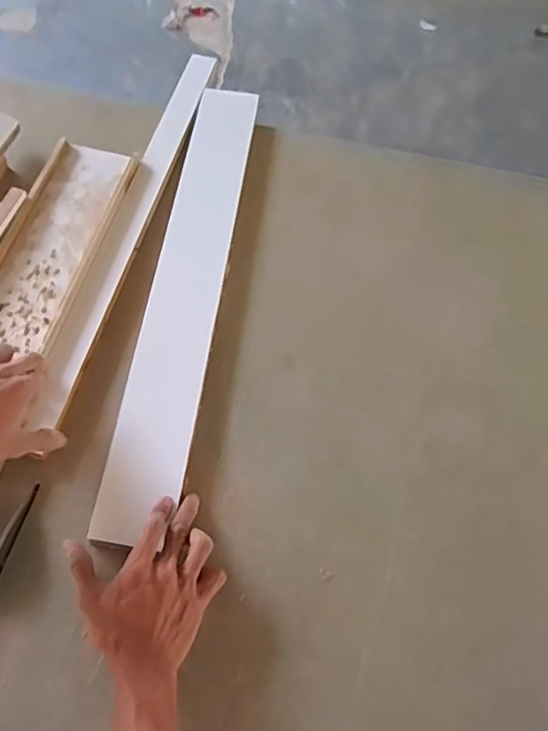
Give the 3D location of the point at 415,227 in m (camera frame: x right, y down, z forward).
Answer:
(0.180, -0.177, 0.822)

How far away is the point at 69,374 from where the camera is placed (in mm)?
619

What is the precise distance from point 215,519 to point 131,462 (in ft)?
0.349

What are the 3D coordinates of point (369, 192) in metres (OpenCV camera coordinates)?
(0.124, -0.231, 0.848)

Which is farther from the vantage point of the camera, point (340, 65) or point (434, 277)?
point (340, 65)

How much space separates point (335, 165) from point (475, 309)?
0.290 meters

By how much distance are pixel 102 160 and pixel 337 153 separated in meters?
0.335

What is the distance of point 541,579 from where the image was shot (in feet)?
1.941

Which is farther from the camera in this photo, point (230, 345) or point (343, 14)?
point (343, 14)

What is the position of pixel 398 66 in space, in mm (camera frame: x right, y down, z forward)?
(414, -1033, 2247)

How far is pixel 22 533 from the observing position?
1.750ft

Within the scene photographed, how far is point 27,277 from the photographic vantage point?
2.223 feet

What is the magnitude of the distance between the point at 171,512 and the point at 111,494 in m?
0.066

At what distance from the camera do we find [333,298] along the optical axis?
0.744m

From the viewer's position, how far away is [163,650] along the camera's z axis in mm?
464

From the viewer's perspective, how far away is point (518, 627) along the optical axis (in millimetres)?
562

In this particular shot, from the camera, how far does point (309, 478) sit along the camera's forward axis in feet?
2.042

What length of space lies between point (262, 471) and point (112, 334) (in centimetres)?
24.1

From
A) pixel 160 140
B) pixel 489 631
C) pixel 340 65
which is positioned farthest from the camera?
pixel 340 65

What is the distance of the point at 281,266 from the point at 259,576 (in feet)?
1.287

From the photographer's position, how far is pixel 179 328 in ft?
2.173

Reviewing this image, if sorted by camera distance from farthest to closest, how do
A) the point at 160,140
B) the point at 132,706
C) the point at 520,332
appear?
the point at 160,140
the point at 520,332
the point at 132,706
